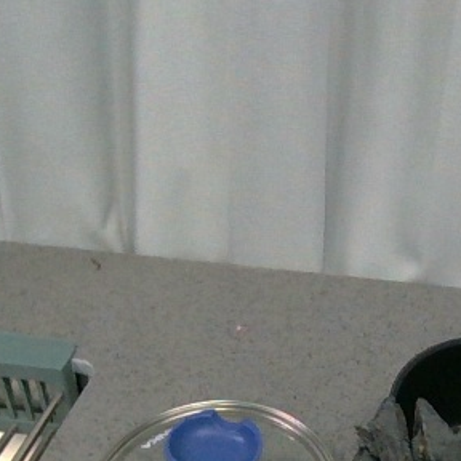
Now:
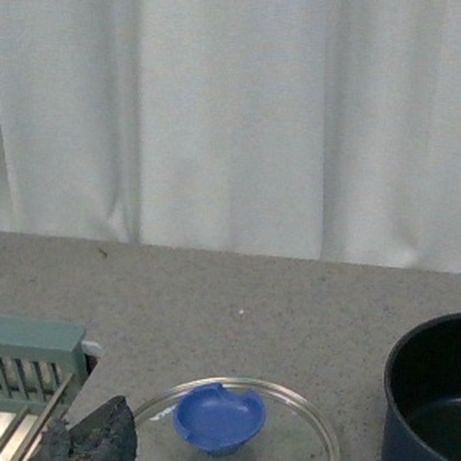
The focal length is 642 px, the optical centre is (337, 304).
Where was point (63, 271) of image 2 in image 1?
[54, 282]
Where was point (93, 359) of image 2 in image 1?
[84, 378]
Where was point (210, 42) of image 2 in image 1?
[208, 47]
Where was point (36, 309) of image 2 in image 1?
[25, 324]
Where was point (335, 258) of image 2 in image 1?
[336, 271]
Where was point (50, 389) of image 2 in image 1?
[39, 408]
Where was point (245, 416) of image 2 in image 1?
[241, 447]
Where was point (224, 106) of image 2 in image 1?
[223, 113]
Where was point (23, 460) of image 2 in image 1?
out of view
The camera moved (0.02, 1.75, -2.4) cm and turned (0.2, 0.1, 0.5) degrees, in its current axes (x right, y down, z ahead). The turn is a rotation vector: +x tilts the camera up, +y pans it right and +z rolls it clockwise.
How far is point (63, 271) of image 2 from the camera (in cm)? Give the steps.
Match in image 1: (54, 282)
Lens distortion: small
Without the rotation = (54, 282) rotated by (-0.2, -0.1, -0.5) degrees = (53, 287)
Parallax in y = 287 - 271 = 16 px
Pixels from centre = 287 - 304 = -17 px
Depth = (focal length * move down - pixels from centre * move ahead) / parallax = (642 * 1.75 - (-17) * (-2.4)) / 16 = (1123.5 - 40.8) / 16 = 1082.7 / 16 = 67.7 cm
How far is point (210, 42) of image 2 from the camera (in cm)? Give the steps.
Match in image 1: (208, 47)
Lens distortion: small
Without the rotation = (208, 47) rotated by (-0.2, -0.1, -0.5) degrees = (205, 51)
Parallax in y = 51 - 42 = 9 px, too small to triangulate
Depth: about 59.3 cm
